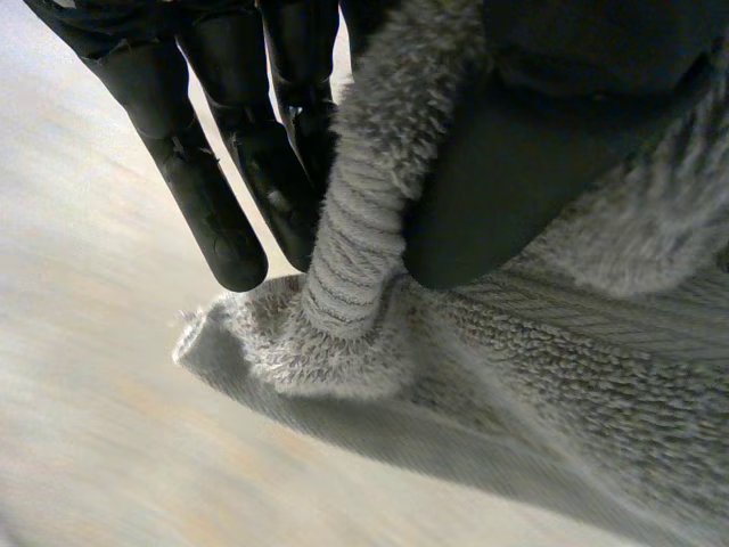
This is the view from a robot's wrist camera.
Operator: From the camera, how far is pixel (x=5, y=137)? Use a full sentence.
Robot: From the viewpoint of this photo, pixel (x=5, y=137) is 66.5 centimeters away.
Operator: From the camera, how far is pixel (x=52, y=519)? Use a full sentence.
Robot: From the viewpoint of this photo, pixel (x=52, y=519) is 53.7 centimeters away.
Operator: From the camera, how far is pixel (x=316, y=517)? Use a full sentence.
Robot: From the viewpoint of this photo, pixel (x=316, y=517) is 53.6 centimeters away.
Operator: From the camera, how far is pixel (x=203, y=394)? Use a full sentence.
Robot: From the viewpoint of this photo, pixel (x=203, y=394) is 57.3 centimeters away.
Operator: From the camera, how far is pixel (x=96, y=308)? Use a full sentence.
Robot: From the viewpoint of this photo, pixel (x=96, y=308) is 60.2 centimeters away.
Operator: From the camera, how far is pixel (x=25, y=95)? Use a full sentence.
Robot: From the viewpoint of this photo, pixel (x=25, y=95) is 68.3 centimeters away.
